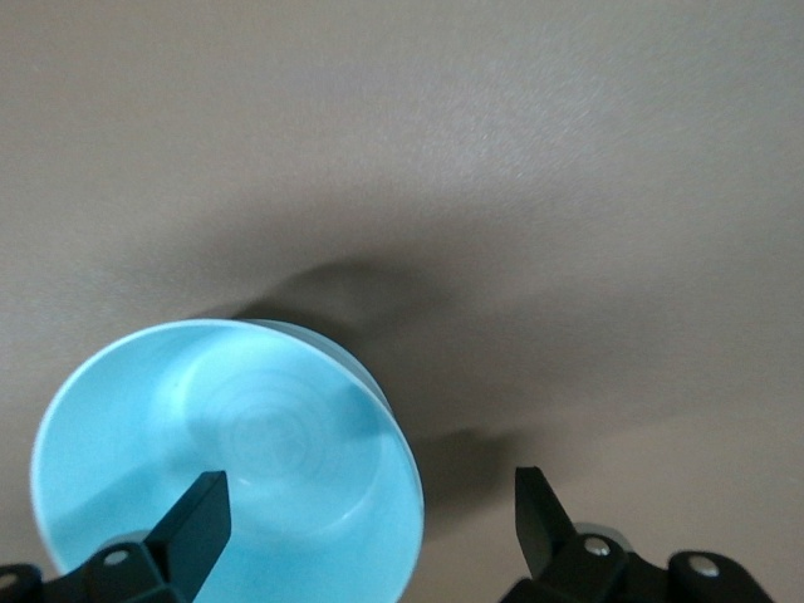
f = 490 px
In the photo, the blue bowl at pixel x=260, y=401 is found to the left of the gripper.
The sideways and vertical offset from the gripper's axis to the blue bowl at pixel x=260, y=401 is 1.7 inches left and 0.8 inches up.
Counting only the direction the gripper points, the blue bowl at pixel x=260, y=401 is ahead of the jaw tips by 0.9 inches.
